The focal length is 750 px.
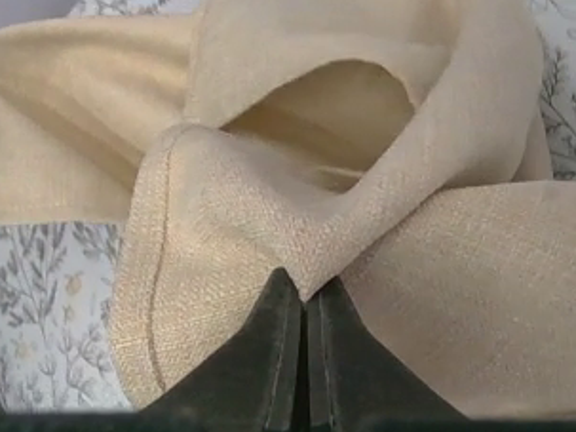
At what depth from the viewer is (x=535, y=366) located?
156 mm

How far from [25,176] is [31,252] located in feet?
0.678

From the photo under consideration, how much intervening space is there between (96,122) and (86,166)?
0.025 metres

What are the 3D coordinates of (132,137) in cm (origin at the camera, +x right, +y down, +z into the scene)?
(-7.2, -3.6, 34.9)

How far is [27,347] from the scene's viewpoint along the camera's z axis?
52.6cm

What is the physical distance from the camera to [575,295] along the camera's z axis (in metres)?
0.153

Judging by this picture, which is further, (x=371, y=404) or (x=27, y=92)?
(x=27, y=92)

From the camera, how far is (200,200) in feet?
0.521

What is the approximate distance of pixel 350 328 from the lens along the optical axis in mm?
108

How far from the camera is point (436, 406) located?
8.2 cm

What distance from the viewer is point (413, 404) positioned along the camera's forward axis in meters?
0.081

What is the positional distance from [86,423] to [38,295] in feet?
1.702

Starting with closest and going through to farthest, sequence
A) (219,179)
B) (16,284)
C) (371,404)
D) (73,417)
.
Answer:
(73,417), (371,404), (219,179), (16,284)

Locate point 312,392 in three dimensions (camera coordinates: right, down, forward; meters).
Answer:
(0.003, 0.020, 0.088)

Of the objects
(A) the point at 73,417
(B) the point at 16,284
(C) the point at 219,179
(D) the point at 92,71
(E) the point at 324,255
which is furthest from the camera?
(B) the point at 16,284

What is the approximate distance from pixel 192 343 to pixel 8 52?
255mm

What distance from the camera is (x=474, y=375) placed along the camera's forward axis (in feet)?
0.510

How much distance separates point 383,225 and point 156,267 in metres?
0.049

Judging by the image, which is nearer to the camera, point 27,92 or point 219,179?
point 219,179

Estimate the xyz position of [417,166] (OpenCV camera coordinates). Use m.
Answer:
(0.027, -0.010, 0.156)

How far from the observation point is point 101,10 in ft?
1.707

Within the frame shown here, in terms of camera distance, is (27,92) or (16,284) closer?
(27,92)

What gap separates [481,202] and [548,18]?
0.726ft
